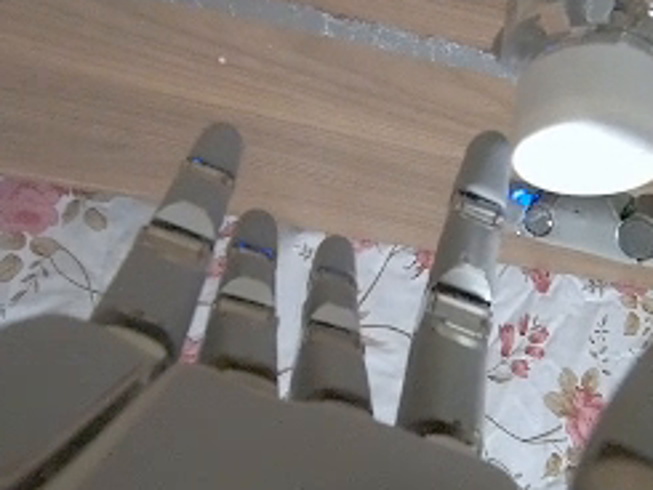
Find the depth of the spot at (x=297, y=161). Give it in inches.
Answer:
17.4 in.
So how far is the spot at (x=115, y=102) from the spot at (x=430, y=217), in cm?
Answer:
25.1 cm.
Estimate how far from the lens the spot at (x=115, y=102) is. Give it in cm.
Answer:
40.5 cm.
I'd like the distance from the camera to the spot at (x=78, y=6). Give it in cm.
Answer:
32.9 cm.
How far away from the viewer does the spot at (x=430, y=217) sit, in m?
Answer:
0.501 m.
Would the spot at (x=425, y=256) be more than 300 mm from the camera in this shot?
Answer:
Yes.
